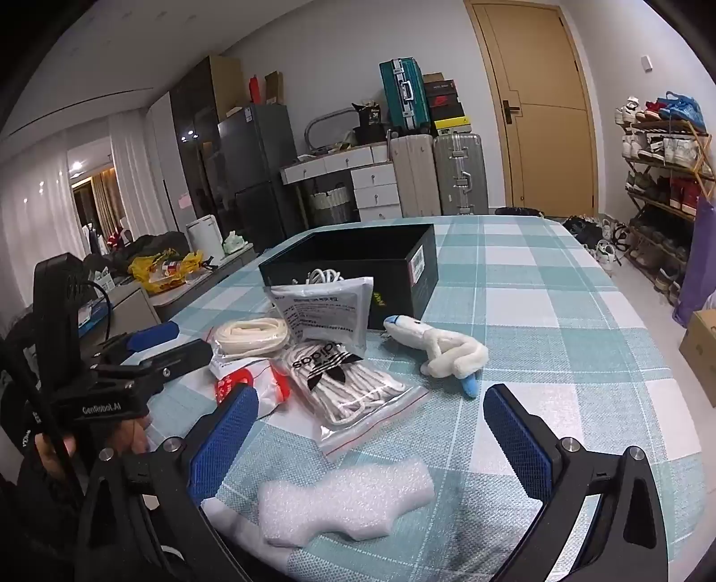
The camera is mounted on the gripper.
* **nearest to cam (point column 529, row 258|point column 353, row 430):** point column 353, row 430
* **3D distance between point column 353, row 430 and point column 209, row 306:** 38.0 cm
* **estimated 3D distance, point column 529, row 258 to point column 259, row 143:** 240.2 cm
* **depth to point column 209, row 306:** 41.5 cm
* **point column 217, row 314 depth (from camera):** 37.9 cm
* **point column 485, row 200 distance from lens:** 171.1 cm
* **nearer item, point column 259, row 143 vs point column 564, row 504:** point column 564, row 504
